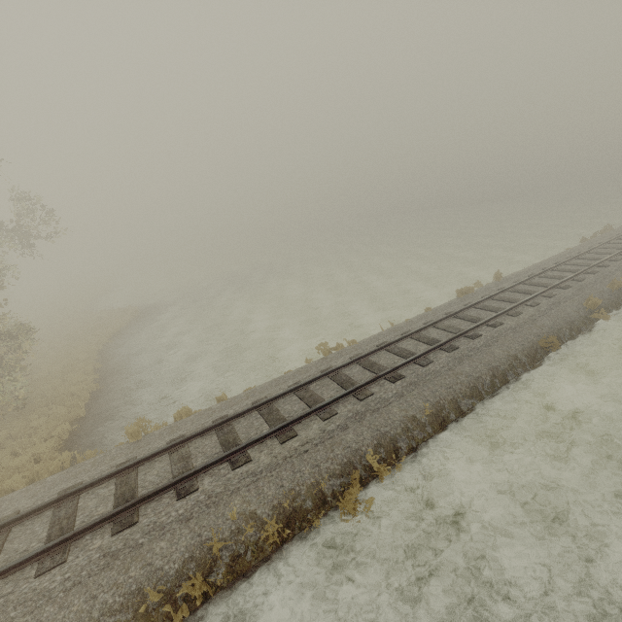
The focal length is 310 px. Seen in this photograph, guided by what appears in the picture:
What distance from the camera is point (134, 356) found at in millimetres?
19281

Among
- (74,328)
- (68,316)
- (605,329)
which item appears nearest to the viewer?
(605,329)

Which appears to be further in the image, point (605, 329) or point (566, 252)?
point (566, 252)

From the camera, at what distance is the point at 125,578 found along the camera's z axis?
244 inches

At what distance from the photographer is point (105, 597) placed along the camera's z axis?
5.94 m

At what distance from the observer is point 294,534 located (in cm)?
697

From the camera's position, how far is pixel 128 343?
71.3 ft

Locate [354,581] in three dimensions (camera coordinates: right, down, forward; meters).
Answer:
(0.86, 5.41, 6.22)

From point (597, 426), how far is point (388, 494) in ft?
21.4

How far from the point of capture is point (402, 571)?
6.25 meters

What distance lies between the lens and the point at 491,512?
7109mm

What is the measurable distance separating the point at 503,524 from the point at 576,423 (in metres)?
4.53

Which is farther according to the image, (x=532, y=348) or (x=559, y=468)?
(x=532, y=348)

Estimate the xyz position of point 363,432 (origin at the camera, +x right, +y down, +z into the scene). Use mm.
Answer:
(1494, 3441, 8773)

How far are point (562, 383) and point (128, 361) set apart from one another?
21.2 m

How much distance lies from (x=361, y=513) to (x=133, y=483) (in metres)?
5.97

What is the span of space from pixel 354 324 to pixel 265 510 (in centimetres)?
1309

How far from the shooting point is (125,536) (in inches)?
271

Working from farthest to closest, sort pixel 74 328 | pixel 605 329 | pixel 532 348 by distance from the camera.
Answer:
pixel 74 328 > pixel 605 329 > pixel 532 348

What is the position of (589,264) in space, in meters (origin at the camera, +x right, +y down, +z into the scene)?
(15.79, -2.62, 17.64)

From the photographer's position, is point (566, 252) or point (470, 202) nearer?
point (566, 252)

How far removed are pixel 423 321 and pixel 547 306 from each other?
17.6ft
